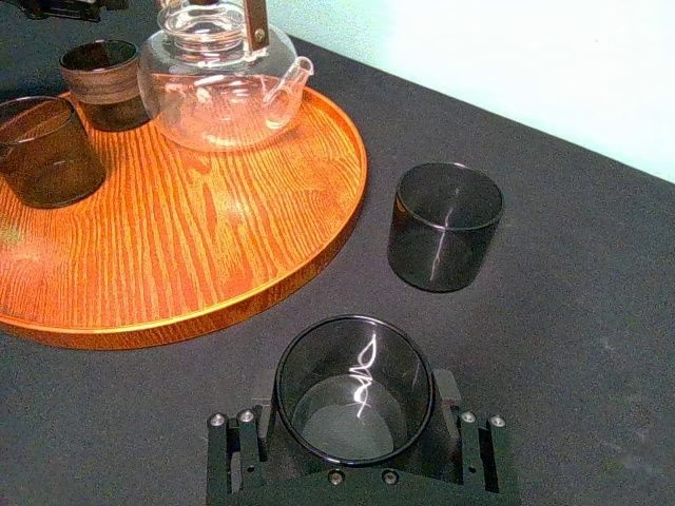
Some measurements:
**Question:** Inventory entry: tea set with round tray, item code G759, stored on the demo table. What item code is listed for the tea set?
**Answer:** G759

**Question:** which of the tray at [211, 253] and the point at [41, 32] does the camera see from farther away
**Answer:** point at [41, 32]

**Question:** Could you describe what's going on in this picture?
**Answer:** A black gripper is holding a dark, see-through cup above a dark surface, with a similar cup standing nearby. To the left, a round wood-grained tray carries a clear teapot and two more tinted cups. A pale wall or panel fills the upper right.

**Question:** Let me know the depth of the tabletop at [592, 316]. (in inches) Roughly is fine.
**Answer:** 10

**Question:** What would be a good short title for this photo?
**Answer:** Robot gripper at the tea table

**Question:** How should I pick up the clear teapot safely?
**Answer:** Lift it by its handle, keep it level, and avoid knocking the spout.

